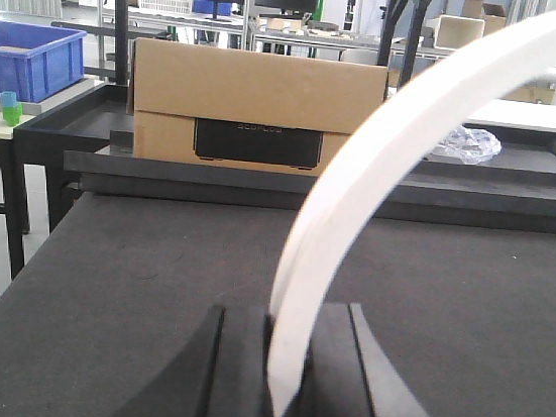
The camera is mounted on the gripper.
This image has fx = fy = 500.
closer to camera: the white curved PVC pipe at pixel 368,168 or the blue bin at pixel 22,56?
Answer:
The nearer one is the white curved PVC pipe.
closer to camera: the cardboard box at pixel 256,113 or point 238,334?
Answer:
The nearer one is point 238,334.
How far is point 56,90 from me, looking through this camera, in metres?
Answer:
It's about 1.451 metres away.
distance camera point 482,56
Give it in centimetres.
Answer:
I'd estimate 8.4 centimetres.
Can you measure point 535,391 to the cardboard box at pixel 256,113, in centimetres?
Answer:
My estimate is 59.0 centimetres.
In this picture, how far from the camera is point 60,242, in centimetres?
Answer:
The depth is 76.3 centimetres.
